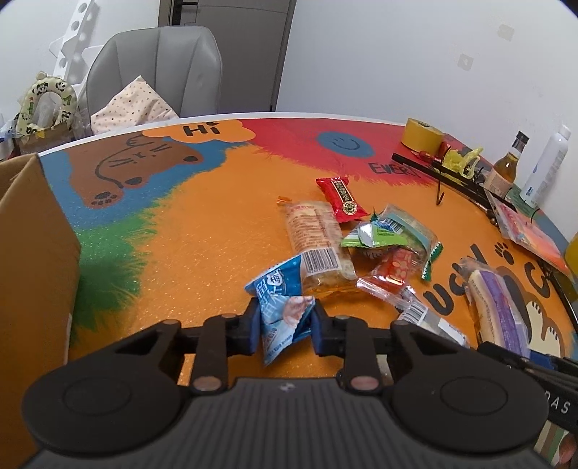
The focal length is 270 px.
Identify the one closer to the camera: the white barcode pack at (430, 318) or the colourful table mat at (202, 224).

the white barcode pack

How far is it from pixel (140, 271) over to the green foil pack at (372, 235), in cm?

16.9 cm

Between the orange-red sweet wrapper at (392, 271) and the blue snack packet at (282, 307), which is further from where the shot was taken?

the orange-red sweet wrapper

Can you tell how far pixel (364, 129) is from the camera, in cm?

46.6 cm

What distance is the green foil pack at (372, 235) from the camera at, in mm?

186 mm

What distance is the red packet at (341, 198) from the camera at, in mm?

246 mm

